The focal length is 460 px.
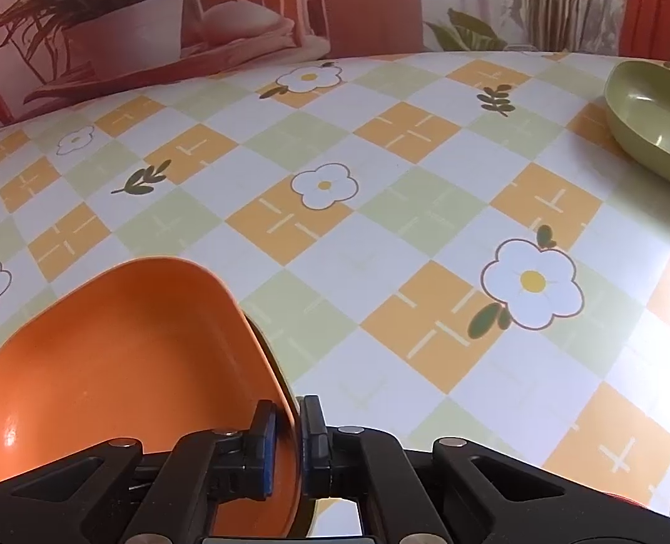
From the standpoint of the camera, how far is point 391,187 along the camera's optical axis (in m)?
0.288

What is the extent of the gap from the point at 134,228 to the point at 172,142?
9.4 cm

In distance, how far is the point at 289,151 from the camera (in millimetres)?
321

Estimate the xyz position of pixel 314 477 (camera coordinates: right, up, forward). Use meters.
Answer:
(-0.004, -0.043, 0.092)

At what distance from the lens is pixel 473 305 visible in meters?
0.232

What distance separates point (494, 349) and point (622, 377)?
0.233 feet

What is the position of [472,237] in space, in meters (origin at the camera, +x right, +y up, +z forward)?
(0.078, 0.020, 0.258)

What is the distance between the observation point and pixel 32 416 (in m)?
0.171

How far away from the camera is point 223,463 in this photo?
3.47 inches

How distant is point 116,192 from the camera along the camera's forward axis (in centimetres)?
31.8

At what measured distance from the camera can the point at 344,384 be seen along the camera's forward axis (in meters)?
0.214

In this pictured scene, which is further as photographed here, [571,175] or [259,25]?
[259,25]

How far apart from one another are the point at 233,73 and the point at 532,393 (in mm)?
383

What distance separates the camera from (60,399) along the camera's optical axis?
0.584 ft

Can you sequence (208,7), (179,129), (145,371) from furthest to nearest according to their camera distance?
(208,7), (179,129), (145,371)

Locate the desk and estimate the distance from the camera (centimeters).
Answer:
[434, 238], 26.0 centimeters

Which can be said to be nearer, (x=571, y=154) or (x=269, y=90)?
(x=571, y=154)

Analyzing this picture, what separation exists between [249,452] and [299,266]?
0.169m
